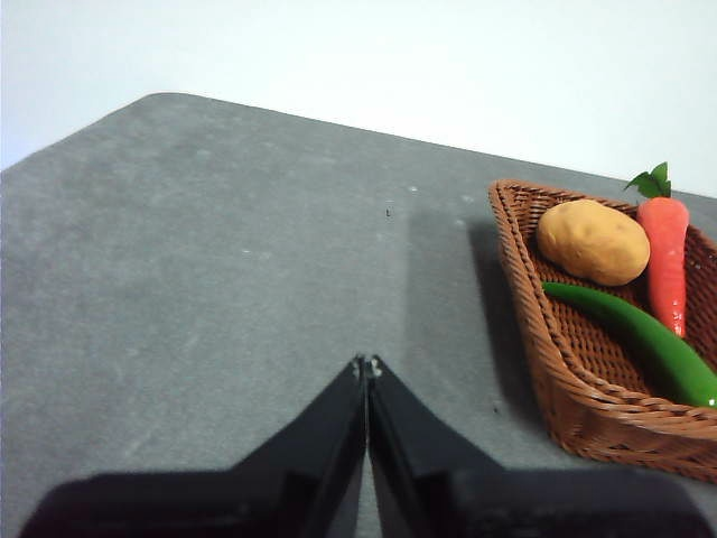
Question: 44 cm forward along the gripper axis — would that still leave it short of the pepper at 638,339? Write 1 for yes and 0 for no.
Answer: 0

Question: teleop check: sideways distance from claw to the pepper at 638,339? Answer in a sentence.
Answer: To be in line with the pepper at 638,339, the fingertips should slide 18.1 cm right.

